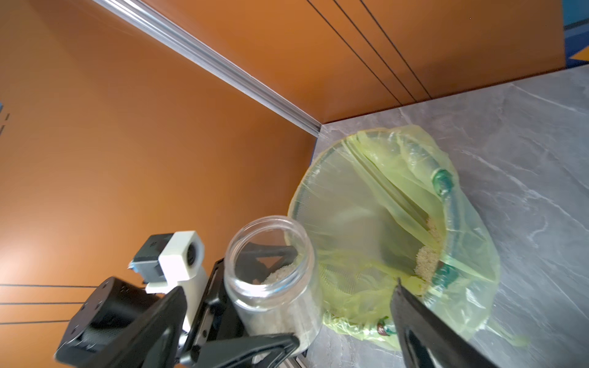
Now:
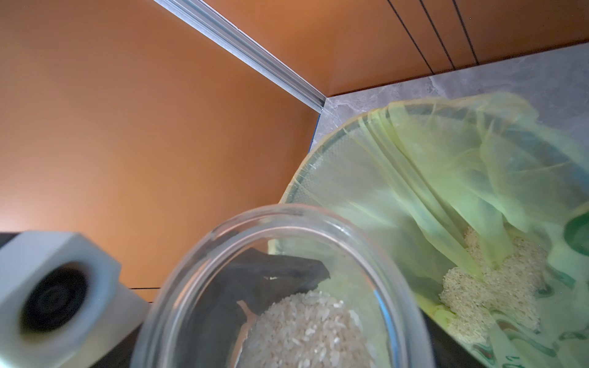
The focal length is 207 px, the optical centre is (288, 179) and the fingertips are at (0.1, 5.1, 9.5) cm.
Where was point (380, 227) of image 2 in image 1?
[364, 215]
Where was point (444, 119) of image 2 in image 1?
[384, 139]
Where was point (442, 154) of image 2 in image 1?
[388, 158]
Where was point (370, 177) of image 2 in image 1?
[353, 178]
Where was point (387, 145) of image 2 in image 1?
[360, 156]
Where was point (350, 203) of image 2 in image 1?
[341, 198]
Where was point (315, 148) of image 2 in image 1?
[315, 161]
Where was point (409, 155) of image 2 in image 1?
[373, 161]
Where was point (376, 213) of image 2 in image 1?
[360, 205]
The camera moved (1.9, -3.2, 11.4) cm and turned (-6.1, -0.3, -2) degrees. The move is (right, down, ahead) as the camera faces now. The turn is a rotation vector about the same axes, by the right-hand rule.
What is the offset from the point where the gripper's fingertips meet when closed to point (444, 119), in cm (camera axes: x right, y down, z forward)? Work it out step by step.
Same point in image 1: (384, 139)
Lens distortion: small
Corrected for the turn = (384, 139) rotated by (6.1, 0.3, 2) degrees = (390, 119)
Shift in x = 390 − 444 = -54 px
Pixels from centre = 390 − 288 = 102 px
Depth = (focal length × move right − pixels from centre × move ahead) ÷ shift = (207 × 1.9 − 102 × 11.4) ÷ (-54) = (393.3 − 1162.8) ÷ (-54) = -769.5 ÷ (-54) = 14.2 cm
Right of the camera ≈ 10.8 cm
Down from the camera ≈ -3.8 cm
Offset = (right, down, depth) − fingertips = (10.8, -3.8, 14.2) − (0.1, 5.1, 9.5) = (10.7, -8.9, 4.7) cm
Would the fingertips close on that exact spot? no
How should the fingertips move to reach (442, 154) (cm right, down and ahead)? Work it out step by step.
Same point in image 1: (388, 158)
Lens distortion: small
Corrected for the turn = (388, 158) rotated by (6.1, 0.3, 2) degrees = (392, 139)
Shift in x = 392 − 442 = -50 px
Pixels from centre = 392 − 288 = 104 px
Depth = (focal length × move right − pixels from centre × move ahead) ÷ shift = (207 × 1.9 − 104 × 11.4) ÷ (-50) = (393.3 − 1185.6) ÷ (-50) = -792.3 ÷ (-50) = 15.8 cm
Right of the camera = (x − centre x) × depth ÷ focal length = (442 − 288) × 15.8 ÷ 207 = 11.8 cm
Down from the camera = (y − centre y) × depth ÷ focal length = (154 − 179) × 15.8 ÷ 207 = -1.9 cm
Offset = (right, down, depth) − fingertips = (11.8, -1.9, 15.8) − (0.1, 5.1, 9.5) = (11.7, -7.0, 6.3) cm
Would the fingertips close on that exact spot? no
